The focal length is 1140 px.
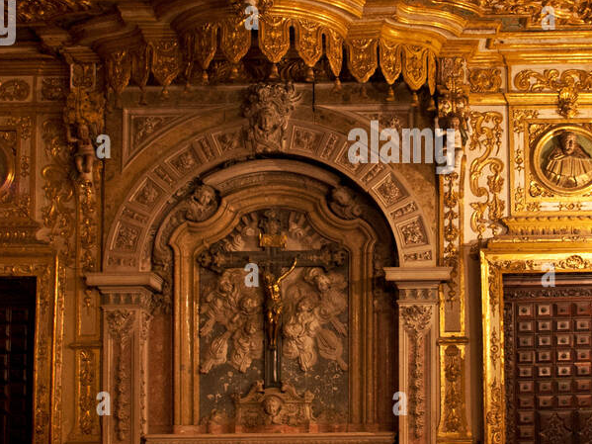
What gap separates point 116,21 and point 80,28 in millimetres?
415

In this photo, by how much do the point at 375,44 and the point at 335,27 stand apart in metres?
0.48

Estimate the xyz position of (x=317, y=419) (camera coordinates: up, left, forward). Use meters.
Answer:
(-1.96, -0.22, 11.41)

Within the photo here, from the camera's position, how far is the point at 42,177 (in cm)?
1169

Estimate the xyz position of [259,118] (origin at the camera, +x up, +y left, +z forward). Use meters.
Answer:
(1.03, 0.36, 11.40)

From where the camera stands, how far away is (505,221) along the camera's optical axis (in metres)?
11.2

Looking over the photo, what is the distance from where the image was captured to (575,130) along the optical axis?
11.3 meters

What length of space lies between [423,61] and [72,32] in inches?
133

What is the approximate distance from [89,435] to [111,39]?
3.79m

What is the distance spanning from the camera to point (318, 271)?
38.0 feet

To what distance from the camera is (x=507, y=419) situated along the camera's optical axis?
11.0 metres

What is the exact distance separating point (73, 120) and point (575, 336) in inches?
212

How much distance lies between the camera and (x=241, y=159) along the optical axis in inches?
457

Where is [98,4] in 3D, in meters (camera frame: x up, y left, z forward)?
(1.96, 1.77, 10.43)

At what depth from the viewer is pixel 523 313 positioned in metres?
11.1

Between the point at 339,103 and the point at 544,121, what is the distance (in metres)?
2.08

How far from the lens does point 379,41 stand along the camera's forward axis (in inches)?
415

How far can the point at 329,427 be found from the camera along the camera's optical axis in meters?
11.4
